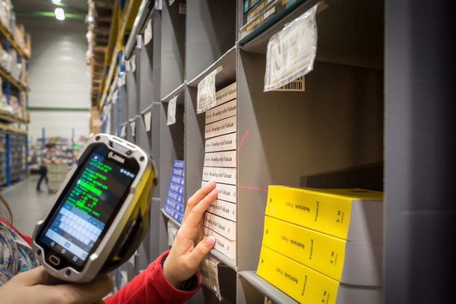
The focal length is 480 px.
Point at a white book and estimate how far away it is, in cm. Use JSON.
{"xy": [219, 174], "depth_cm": 107.0}
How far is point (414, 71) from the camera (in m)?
0.61
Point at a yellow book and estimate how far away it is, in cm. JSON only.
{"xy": [326, 252], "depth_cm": 74.4}
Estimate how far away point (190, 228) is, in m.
1.08
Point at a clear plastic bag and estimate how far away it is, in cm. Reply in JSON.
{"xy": [292, 51], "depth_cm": 73.9}
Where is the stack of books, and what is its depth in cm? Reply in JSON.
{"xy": [222, 169], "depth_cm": 106.1}
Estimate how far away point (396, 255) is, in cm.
60.3
